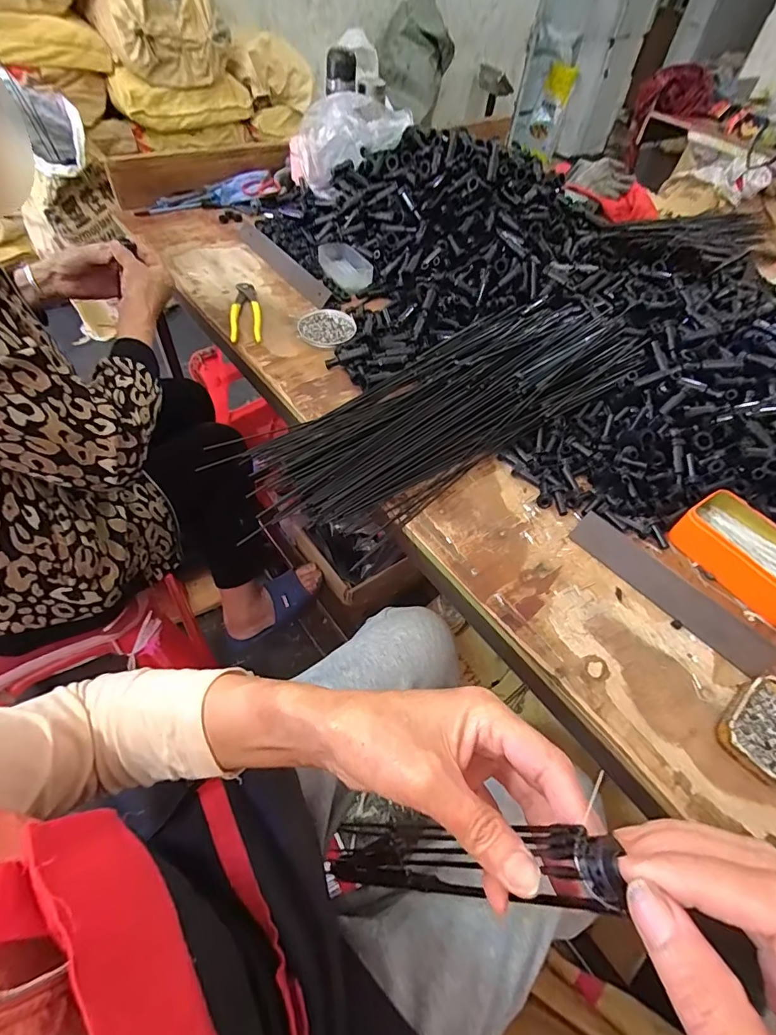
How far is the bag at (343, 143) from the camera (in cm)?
92.5
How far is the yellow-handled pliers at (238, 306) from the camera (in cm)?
75.9
